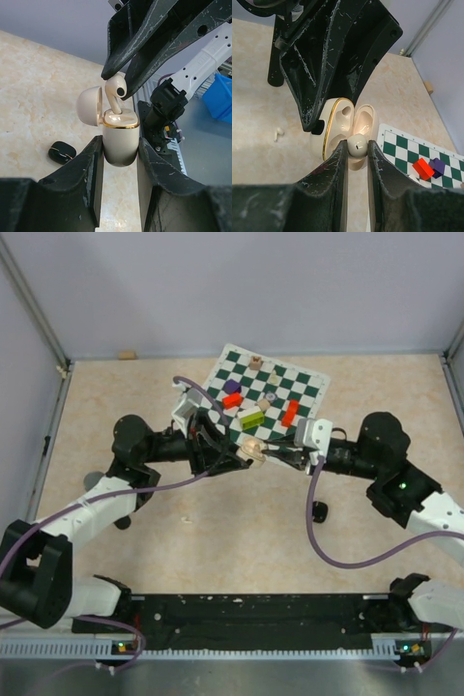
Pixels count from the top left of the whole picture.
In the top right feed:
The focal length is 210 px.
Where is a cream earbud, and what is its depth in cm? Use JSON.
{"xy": [357, 144], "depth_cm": 14.2}
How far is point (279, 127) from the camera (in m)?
0.46
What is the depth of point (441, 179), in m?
0.57
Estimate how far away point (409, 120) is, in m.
0.65
